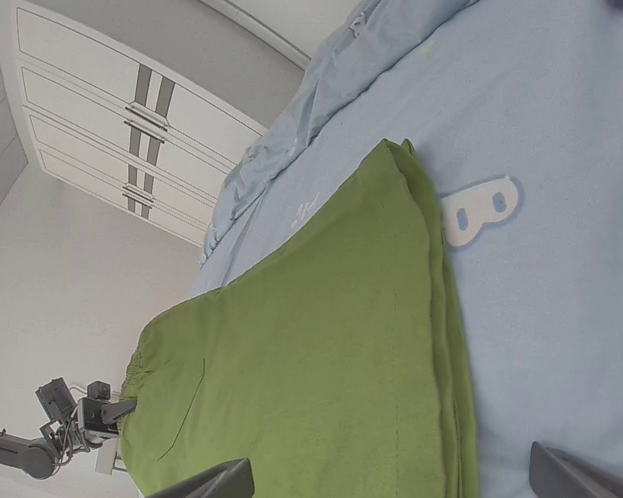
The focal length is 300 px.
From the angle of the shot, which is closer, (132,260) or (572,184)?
(572,184)

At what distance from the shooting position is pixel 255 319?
25.3 cm

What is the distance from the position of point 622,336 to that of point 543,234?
47 mm

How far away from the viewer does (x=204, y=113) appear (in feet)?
4.385

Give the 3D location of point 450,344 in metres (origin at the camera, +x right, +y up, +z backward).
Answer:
(0.049, -0.033, -0.095)

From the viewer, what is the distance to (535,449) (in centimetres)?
5.1

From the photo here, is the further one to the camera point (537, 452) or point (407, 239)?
point (407, 239)

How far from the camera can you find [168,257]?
278.6 centimetres

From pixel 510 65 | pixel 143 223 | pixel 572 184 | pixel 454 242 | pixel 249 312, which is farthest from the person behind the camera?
pixel 143 223

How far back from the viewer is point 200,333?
1.141 ft

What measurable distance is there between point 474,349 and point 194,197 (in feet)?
6.847

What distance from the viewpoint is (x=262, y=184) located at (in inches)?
28.51

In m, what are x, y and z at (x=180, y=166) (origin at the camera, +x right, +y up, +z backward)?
(-0.756, 0.481, -1.724)

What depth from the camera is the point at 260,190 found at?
0.734 m

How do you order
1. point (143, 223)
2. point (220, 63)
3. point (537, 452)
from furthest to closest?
point (143, 223)
point (220, 63)
point (537, 452)

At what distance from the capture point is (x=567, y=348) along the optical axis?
0.200ft

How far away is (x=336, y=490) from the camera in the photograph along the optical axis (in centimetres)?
9.7

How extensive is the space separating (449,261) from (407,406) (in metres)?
0.063

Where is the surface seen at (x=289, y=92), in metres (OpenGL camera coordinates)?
(-0.127, 0.759, -1.445)

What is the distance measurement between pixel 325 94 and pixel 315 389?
0.471m

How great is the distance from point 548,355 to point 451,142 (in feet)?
0.459

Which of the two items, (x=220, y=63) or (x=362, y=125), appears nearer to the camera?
(x=362, y=125)

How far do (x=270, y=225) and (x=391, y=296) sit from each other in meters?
0.355
